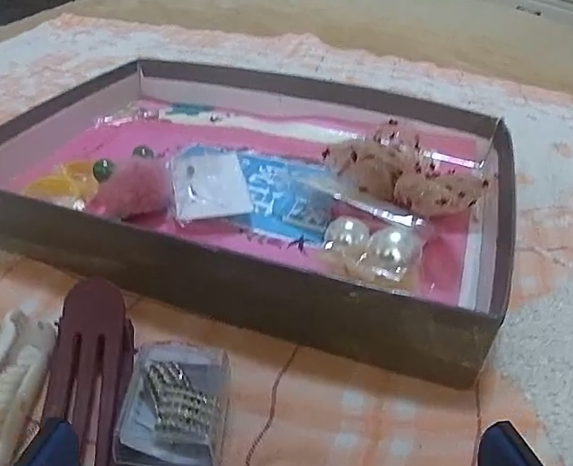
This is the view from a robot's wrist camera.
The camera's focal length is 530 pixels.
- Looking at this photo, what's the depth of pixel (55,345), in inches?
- 7.2 inches
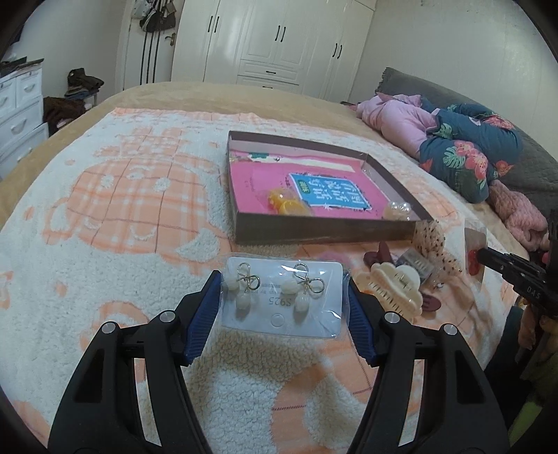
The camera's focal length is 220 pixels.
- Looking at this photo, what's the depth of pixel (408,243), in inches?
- 10.8 inches
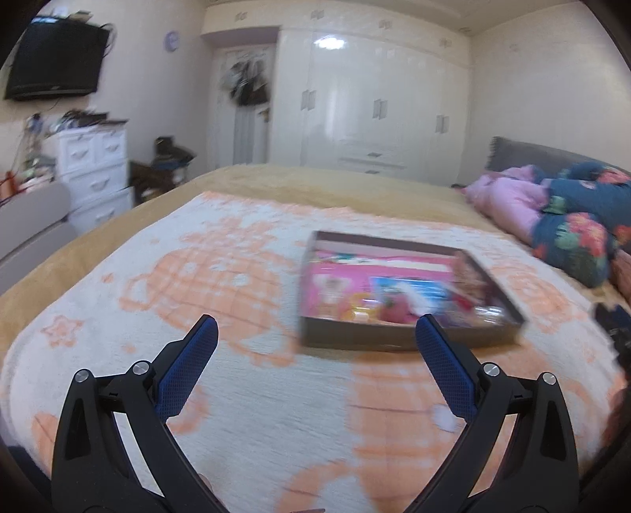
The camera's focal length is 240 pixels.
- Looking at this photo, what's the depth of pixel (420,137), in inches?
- 94.1 inches
